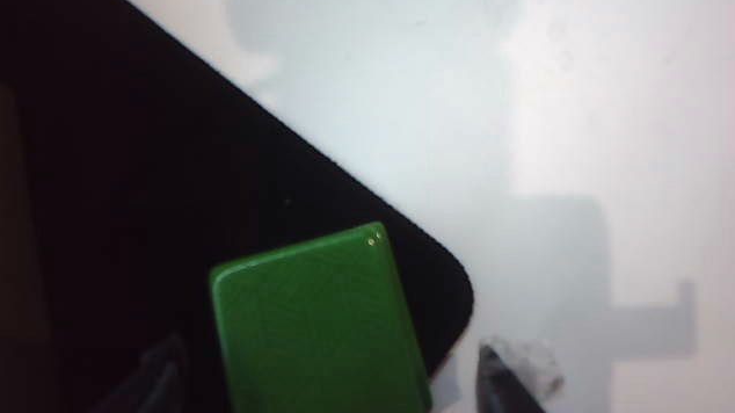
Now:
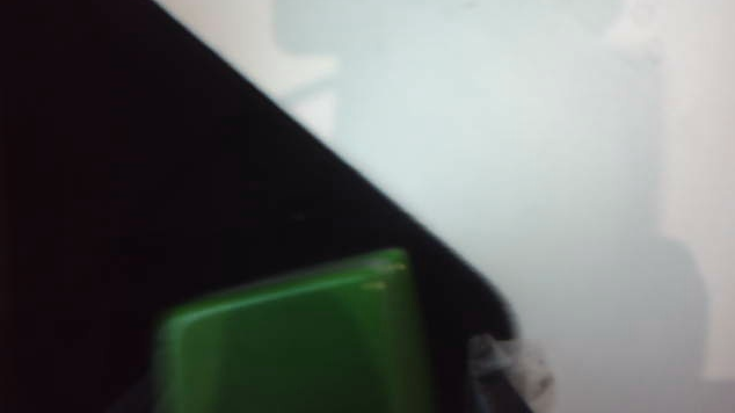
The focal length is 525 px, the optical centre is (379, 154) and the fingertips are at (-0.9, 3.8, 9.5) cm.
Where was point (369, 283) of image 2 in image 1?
[367, 239]
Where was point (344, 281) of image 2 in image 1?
[347, 238]
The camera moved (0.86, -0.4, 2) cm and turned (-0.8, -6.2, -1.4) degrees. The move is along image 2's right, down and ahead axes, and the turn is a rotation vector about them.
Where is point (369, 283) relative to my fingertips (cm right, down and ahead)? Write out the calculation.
Match in image 1: (367, 239)
Lens distortion: small
Without the rotation = (367, 239) rotated by (0.8, 6.2, 1.4) degrees = (422, 232)
Shift in x = 422 − 369 = 53 px
Pixels from centre = 422 − 379 = 43 px
Depth = (focal length × move right − pixels from centre × move ahead) ÷ shift = (525 × 0.86 − 43 × 2) ÷ 53 = (451.5 − 86) ÷ 53 = 365.5 ÷ 53 = 6.9 cm
Right of the camera = (x − centre x) × depth ÷ focal length = (369 − 379) × 6.9 ÷ 525 = -0.1 cm
Down from the camera = (y − centre y) × depth ÷ focal length = (283 − 154) × 6.9 ÷ 525 = 1.7 cm
Offset = (right, down, depth) − fingertips = (-0.1, 1.7, 6.9) − (-0.9, 3.8, 9.5) = (0.8, -2.1, -2.6) cm
Would closing now pinch that exact spot? no
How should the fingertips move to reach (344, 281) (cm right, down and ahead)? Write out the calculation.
Match in image 1: (347, 238)
Lens distortion: small
Without the rotation = (347, 238) rotated by (0.8, 6.2, 1.4) degrees = (402, 230)
Shift in x = 402 − 344 = 58 px
Pixels from centre = 402 − 379 = 23 px
Depth = (focal length × move right − pixels from centre × move ahead) ÷ shift = (525 × 0.86 − 23 × 2) ÷ 58 = (451.5 − 46) ÷ 58 = 405.5 ÷ 58 = 7.0 cm
Right of the camera = (x − centre x) × depth ÷ focal length = (344 − 379) × 7.0 ÷ 525 = -0.5 cm
Down from the camera = (y − centre y) × depth ÷ focal length = (281 − 154) × 7.0 ÷ 525 = 1.7 cm
Offset = (right, down, depth) − fingertips = (-0.5, 1.7, 7.0) − (-0.9, 3.8, 9.5) = (0.4, -2.1, -2.5) cm
Would closing now pinch that exact spot? no
